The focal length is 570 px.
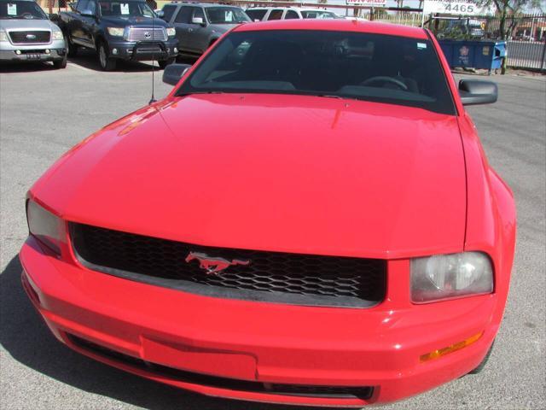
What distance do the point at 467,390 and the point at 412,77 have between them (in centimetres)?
185

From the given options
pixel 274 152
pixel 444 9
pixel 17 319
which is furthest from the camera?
pixel 444 9

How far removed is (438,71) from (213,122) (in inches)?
60.0

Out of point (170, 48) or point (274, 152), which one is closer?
point (274, 152)

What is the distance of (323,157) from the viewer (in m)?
2.38

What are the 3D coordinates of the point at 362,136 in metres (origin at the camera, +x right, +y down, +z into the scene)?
(0.41, -0.32, 2.63)

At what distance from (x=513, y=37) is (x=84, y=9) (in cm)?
1661

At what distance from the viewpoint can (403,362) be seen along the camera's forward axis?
185 centimetres

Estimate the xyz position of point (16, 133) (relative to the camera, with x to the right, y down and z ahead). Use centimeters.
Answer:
(-314, -87, 700)

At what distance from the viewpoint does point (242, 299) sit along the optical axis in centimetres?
195

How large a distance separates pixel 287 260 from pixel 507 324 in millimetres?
1666

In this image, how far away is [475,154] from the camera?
258 cm

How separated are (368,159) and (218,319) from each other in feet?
3.11

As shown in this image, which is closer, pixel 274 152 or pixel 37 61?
pixel 274 152

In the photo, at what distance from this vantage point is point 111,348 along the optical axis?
79.8 inches

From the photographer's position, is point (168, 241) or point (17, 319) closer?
point (168, 241)

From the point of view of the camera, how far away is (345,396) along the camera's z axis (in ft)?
6.42

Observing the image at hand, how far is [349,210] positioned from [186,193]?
60 cm

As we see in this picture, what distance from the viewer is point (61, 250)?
219cm

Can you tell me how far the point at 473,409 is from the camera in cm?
239

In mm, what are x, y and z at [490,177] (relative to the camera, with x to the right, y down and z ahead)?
(990, -126, 2607)

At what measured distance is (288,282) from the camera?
198 cm

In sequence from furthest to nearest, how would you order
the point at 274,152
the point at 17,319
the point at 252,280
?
the point at 17,319 → the point at 274,152 → the point at 252,280
